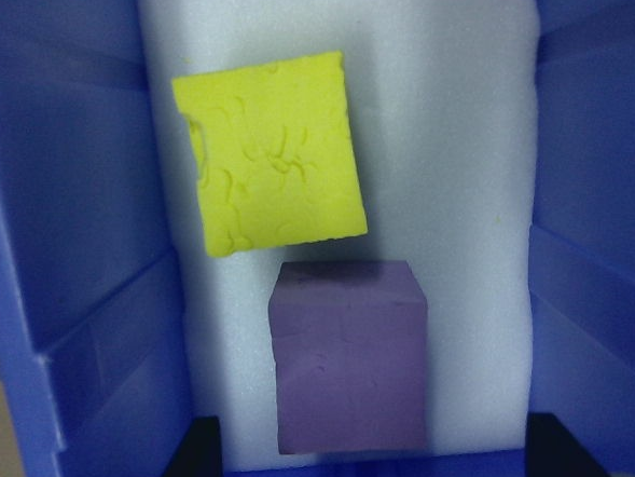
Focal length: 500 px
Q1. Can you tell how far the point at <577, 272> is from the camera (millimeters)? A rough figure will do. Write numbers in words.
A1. One hundred ninety-five millimetres

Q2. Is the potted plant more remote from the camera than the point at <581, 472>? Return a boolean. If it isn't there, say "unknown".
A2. unknown

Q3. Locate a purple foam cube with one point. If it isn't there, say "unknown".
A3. <349, 367>

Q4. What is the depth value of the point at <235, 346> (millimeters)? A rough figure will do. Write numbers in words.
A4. Two hundred fifty millimetres

